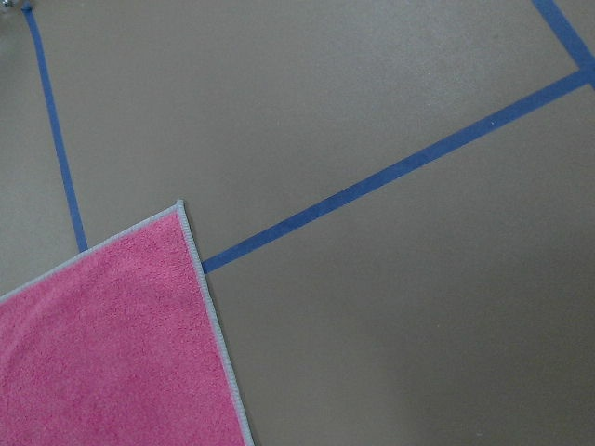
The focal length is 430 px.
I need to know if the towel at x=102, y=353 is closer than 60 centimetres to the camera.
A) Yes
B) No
A
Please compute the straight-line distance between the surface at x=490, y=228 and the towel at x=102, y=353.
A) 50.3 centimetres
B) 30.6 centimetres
B
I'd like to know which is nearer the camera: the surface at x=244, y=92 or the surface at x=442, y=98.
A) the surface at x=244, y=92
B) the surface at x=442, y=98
B
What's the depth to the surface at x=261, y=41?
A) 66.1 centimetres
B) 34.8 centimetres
B
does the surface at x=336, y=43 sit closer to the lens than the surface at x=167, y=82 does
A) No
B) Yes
B
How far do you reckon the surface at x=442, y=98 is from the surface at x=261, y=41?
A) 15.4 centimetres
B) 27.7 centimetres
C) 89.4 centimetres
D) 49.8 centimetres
A
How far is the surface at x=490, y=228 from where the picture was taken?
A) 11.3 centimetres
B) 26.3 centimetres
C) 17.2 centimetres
B
